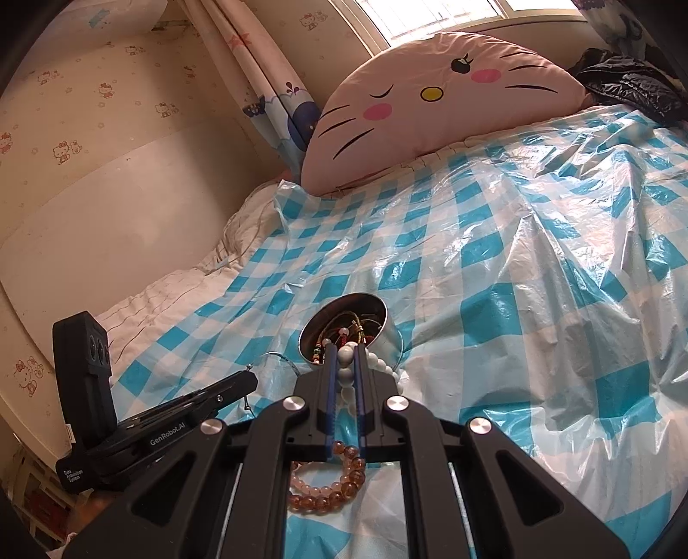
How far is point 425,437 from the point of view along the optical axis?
0.207ft

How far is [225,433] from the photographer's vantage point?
65mm

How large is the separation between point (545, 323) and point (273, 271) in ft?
1.847

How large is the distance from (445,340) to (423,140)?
74.8cm

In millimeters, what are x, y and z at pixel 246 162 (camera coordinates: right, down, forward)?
(-502, -638, 1169)

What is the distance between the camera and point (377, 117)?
73.9 cm

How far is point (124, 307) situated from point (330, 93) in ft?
3.602

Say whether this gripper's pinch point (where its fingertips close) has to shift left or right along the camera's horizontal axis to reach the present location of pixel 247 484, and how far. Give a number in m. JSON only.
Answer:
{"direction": "left", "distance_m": 0.024}

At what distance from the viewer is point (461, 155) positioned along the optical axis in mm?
617

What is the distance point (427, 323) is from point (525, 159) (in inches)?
18.98

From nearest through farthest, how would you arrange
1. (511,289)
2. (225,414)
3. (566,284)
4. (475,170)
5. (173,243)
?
1. (566,284)
2. (511,289)
3. (225,414)
4. (475,170)
5. (173,243)

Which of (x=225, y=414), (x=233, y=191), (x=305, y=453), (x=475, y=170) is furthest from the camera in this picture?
(x=233, y=191)

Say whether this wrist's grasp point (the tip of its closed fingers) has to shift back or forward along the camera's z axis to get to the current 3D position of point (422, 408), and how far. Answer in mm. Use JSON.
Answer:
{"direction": "back", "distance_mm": 53}

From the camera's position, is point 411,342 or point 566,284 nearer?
point 566,284

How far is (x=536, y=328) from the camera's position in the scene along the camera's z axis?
172 millimetres

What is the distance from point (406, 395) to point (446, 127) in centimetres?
79.3

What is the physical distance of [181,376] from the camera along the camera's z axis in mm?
348

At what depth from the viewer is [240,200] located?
1099mm

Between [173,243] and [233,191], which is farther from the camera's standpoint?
[233,191]

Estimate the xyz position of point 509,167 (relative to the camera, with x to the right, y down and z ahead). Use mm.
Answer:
(357, -265, 452)

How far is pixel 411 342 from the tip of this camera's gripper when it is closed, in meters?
0.143

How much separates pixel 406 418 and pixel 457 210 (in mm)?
422

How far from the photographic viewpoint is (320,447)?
0.218 feet

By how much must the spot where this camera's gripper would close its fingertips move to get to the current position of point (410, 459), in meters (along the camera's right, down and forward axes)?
(0.016, 0.008, -0.072)

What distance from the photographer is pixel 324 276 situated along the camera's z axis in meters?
0.445

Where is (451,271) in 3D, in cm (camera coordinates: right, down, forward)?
(12.3, -2.0, 29.1)
